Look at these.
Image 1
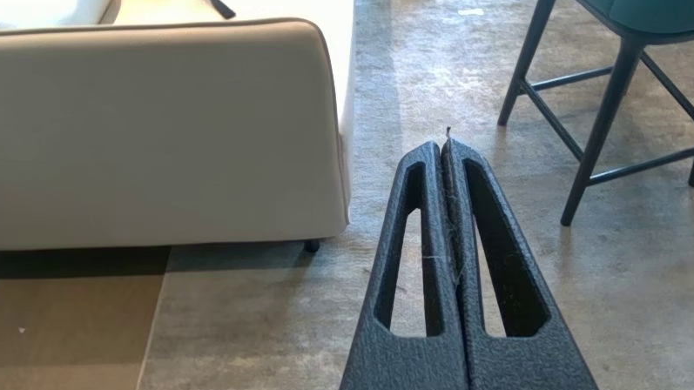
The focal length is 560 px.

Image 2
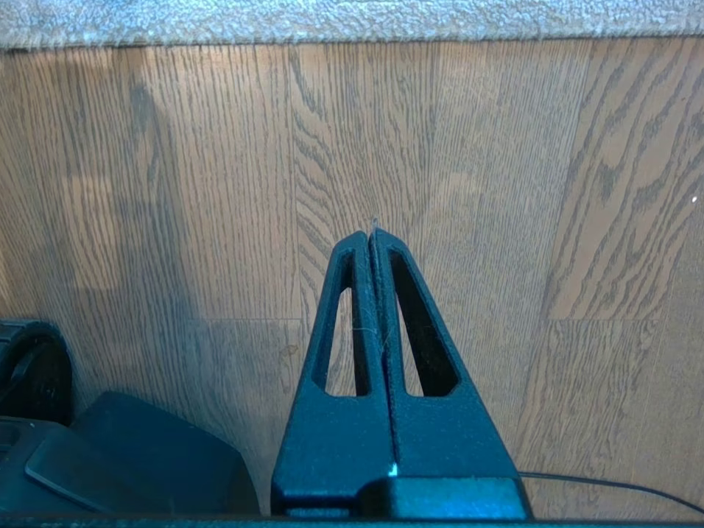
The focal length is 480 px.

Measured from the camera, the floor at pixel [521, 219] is 0.45 m away.
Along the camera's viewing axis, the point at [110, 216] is 0.46 m out.
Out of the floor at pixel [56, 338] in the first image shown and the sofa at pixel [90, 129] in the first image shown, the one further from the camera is the floor.
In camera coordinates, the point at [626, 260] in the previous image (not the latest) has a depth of 1.26 m.
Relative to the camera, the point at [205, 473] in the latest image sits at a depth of 0.50 m.
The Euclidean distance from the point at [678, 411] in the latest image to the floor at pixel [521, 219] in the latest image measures 0.31 m.
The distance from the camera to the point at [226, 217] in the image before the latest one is 1.14 m.
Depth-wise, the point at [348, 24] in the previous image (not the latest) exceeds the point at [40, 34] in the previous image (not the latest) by 0.41 m.
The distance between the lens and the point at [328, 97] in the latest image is 0.41 m.
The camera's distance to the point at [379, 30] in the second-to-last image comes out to 1.85 m.
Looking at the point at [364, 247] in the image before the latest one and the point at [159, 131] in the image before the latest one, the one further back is the point at [364, 247] in the image before the latest one.
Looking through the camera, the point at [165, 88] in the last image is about 0.41 m away.
